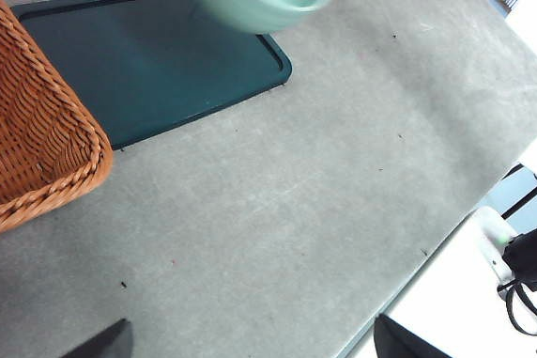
**Question:** How far must I translate sideways so my jaws align with the brown wicker basket at (36, 150)? Report lengths in cm.
**Answer:** Left: 16.8 cm

**Question:** From the hand camera, give the brown wicker basket at (36, 150)'s vertical offset from the gripper centerline. Report lengths in cm.
**Answer:** Up: 1.0 cm

**Question:** How far forward of the tool tip is the brown wicker basket at (36, 150), along the tool axis? Report lengths in cm.
**Answer:** 22.2 cm

